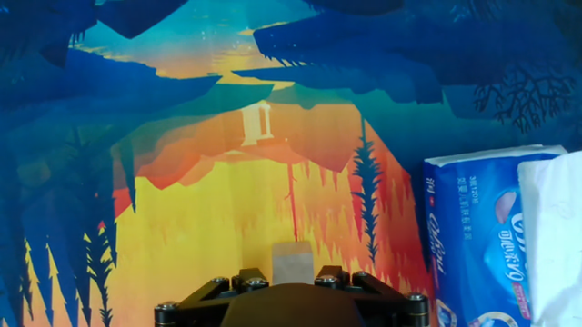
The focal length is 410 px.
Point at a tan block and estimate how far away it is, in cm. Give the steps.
Location: (292, 253)
Endpoints: (272, 263), (312, 262)
Size in the image = √((312 - 272)² + (263 - 262)²) = 40 px
Actual size ≈ 2.8 cm
Depth = focal length × actual size / size in the image = 410 × 2.8 / 40 = 28.7 cm
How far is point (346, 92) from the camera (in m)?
0.302
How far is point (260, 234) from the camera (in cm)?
30.9
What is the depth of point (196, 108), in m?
0.297
